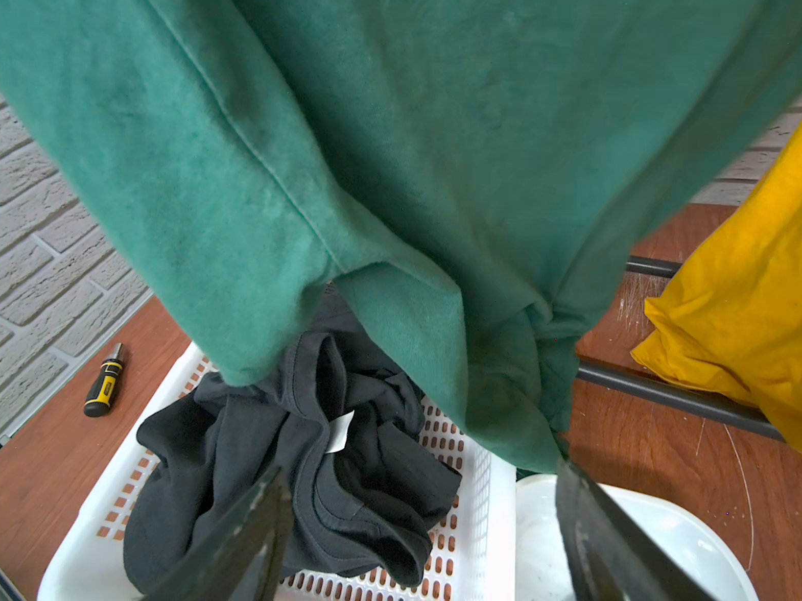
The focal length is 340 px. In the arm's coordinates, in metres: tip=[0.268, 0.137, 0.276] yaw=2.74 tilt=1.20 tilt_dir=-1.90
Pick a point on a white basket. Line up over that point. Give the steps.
White basket: at (481, 566)
Going straight down, the gripper lands at: (477, 568)
Offset right in the picture ≈ 0.004 m
Offset up in the picture ≈ 0.001 m
Picture right, in the arm's axes = (cos(yaw), sin(yaw)) = (cos(2.74), sin(2.74)) = (-0.920, 0.391)
Picture up, in the arm's axes = (-sin(yaw), cos(yaw)) = (-0.391, -0.920)
Move = offset right × picture right + offset up × picture up = 0.004 × (-0.920, 0.391) + 0.001 × (-0.391, -0.920) = (-0.004, 0.001) m
New position = tip + move = (0.268, 0.137) + (-0.004, 0.001) = (0.264, 0.138) m
Length of the move = √((-0.004)² + 0.001²) = 0.004 m
Lined up before moving (within 0.02 m)? 0.004 < 0.02, so yes
